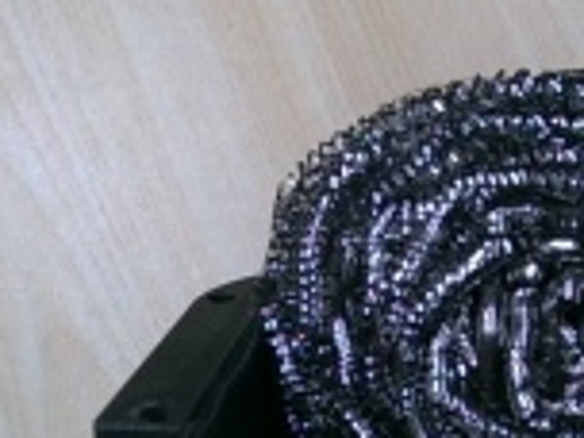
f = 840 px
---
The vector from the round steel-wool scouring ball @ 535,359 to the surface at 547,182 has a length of 17 mm.
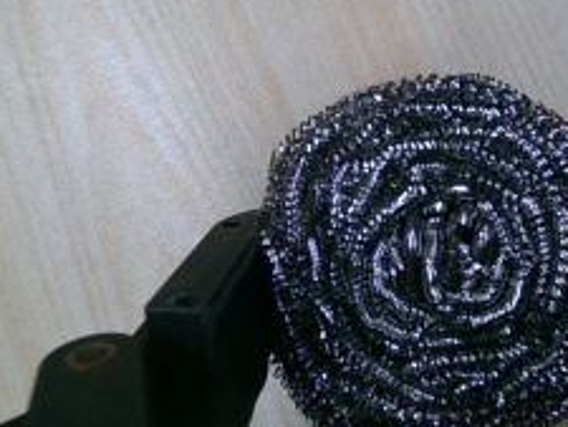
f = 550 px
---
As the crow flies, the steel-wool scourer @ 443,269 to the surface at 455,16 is 63 mm.
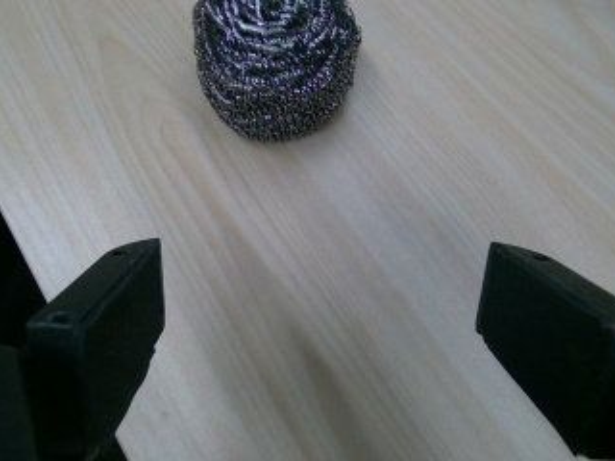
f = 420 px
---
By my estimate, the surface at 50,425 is 62 mm from the camera.
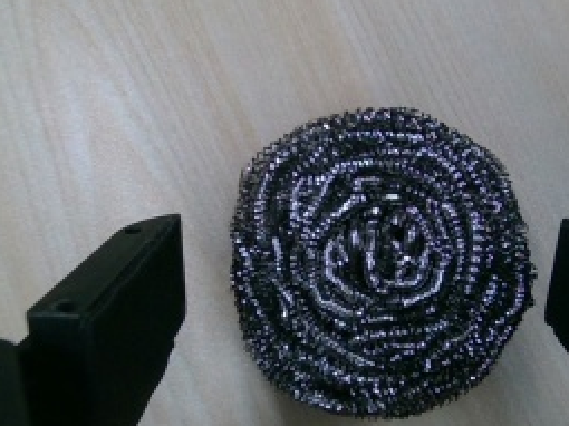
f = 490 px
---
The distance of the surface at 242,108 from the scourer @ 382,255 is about 63 mm.
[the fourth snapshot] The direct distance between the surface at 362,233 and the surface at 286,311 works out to 19 mm.
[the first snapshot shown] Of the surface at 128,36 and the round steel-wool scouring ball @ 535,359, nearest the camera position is the round steel-wool scouring ball @ 535,359.
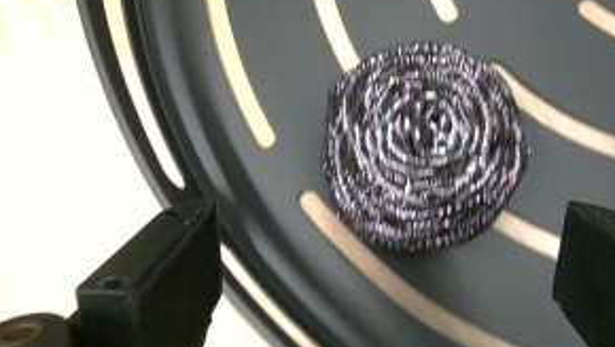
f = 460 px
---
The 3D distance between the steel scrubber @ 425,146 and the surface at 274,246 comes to 69 mm.
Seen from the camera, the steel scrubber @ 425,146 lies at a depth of 125 mm.
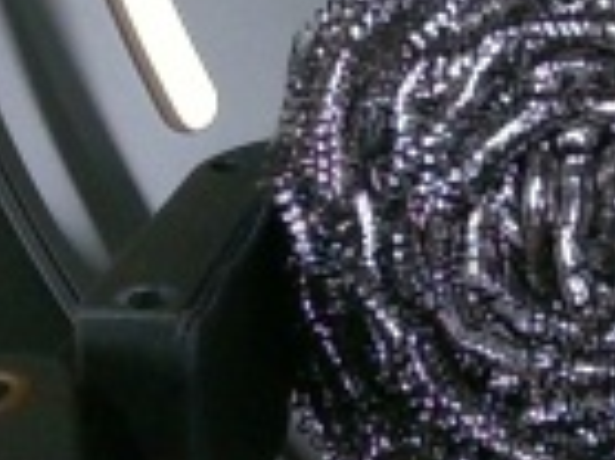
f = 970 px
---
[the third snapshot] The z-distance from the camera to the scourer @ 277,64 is 134 mm.
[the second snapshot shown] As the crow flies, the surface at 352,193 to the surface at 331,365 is 26 mm.
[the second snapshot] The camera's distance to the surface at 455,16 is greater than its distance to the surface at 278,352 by 26 mm.
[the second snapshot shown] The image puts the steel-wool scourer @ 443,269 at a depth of 75 mm.
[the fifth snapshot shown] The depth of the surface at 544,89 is 160 mm.
